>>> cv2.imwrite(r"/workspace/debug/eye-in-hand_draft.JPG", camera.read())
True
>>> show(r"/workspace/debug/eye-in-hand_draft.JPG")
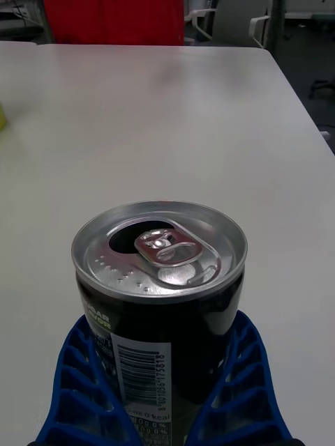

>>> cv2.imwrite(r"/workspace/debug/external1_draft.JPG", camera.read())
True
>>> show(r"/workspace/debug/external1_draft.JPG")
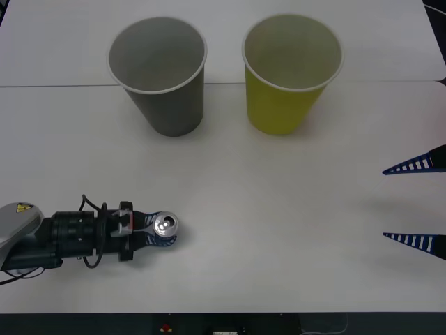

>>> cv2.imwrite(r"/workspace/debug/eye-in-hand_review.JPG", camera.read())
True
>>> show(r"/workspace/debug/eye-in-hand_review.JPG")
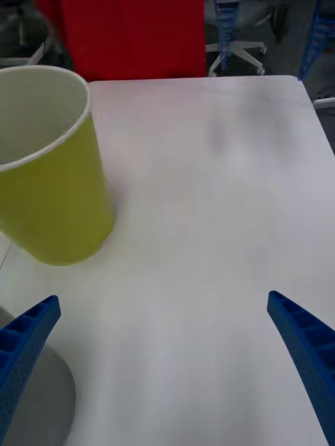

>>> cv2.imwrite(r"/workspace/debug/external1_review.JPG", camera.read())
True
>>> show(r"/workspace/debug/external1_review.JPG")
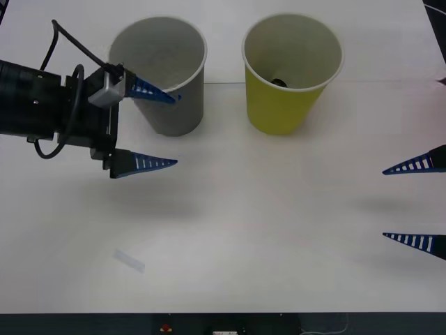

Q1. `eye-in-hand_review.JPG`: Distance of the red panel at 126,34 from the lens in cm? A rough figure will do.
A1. 71 cm

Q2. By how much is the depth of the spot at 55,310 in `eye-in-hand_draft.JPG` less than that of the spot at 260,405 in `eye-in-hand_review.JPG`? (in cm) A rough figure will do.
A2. 14 cm

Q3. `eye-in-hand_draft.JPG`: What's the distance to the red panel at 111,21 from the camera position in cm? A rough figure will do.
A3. 70 cm

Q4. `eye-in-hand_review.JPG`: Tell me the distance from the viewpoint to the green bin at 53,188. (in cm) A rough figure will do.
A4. 30 cm

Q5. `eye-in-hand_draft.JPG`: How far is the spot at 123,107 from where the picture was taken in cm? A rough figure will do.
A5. 42 cm

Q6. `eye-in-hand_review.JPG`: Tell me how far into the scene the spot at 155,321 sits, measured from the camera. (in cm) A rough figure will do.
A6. 38 cm

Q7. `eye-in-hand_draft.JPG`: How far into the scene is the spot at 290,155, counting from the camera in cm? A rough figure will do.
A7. 32 cm

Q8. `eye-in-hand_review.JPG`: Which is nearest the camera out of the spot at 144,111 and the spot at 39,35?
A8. The spot at 144,111

